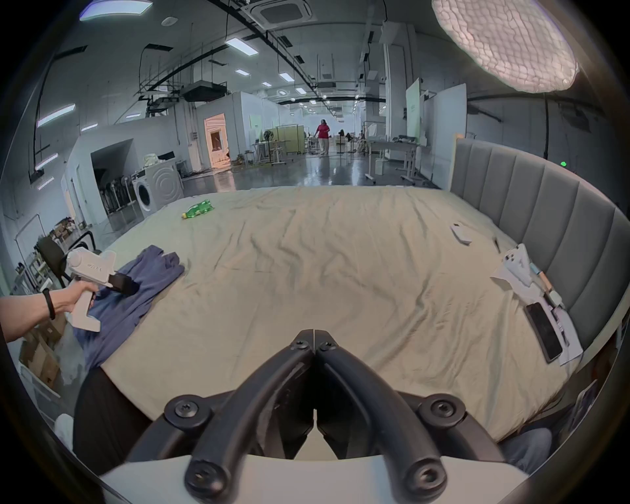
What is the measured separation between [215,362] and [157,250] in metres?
0.532

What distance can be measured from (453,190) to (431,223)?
1.887 feet

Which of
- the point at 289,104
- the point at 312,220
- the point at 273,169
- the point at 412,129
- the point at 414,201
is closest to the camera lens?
the point at 312,220

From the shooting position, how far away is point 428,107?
8.202 feet

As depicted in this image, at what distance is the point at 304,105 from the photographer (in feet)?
17.713

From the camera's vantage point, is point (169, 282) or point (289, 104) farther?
point (289, 104)

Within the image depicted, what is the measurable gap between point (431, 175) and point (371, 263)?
3.584m

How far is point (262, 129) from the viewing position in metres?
5.948

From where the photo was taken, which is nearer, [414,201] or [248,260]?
[248,260]

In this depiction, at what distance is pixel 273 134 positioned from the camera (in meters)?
5.687

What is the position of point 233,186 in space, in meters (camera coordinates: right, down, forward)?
(-1.709, -1.370, 3.523)

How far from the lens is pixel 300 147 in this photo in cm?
591.9

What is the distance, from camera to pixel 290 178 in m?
3.568

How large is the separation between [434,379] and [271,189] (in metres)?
1.104

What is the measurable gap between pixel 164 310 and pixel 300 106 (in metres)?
7.483

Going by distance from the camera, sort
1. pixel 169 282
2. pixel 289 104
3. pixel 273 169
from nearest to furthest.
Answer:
pixel 169 282 < pixel 273 169 < pixel 289 104

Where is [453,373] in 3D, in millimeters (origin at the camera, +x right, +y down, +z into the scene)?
(211, 185, 191)

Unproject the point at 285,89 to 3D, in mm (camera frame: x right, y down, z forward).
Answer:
(-1095, -6004, 5115)

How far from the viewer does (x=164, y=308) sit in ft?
1.054

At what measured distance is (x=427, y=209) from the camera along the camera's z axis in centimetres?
69.4

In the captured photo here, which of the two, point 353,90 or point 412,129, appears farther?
point 353,90

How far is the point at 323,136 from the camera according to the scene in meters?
5.576

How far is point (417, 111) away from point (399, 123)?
6.517 ft
